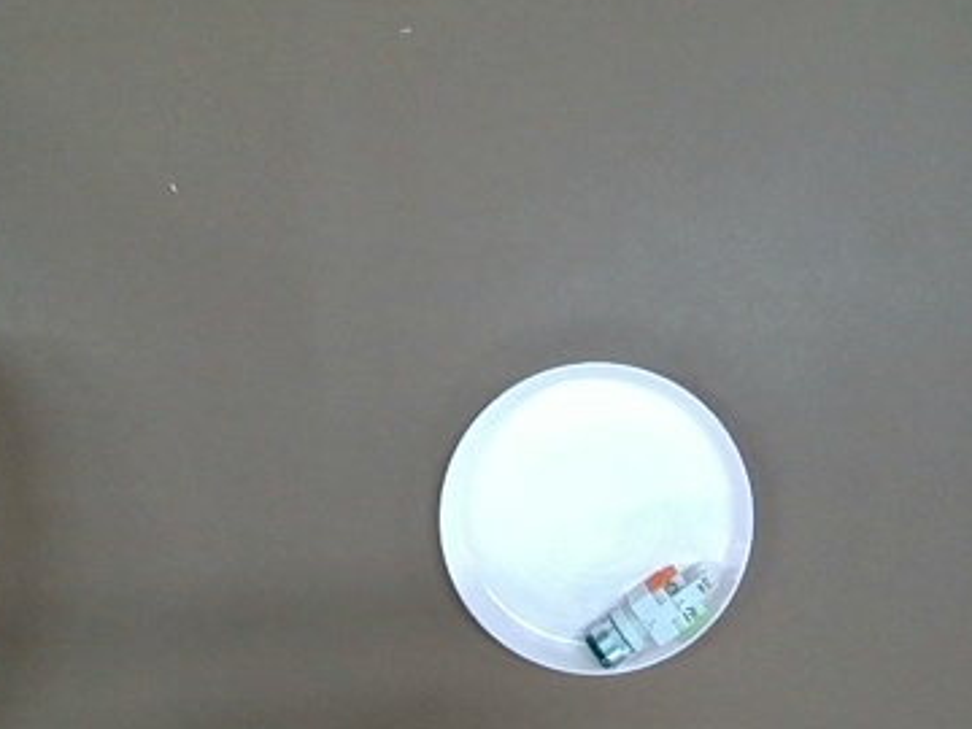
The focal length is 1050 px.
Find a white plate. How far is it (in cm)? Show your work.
Pixel: (592, 476)
Edge pixels: (441, 519), (751, 519)
Size in the image = 751 − 441 = 310 px
True size ≈ 18.4 cm
Depth = focal length × true size / size in the image = 1050 × 18.4 / 310 = 62.3 cm
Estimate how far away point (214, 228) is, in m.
0.629
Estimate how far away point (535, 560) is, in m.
0.632
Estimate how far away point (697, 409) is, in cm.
61.4
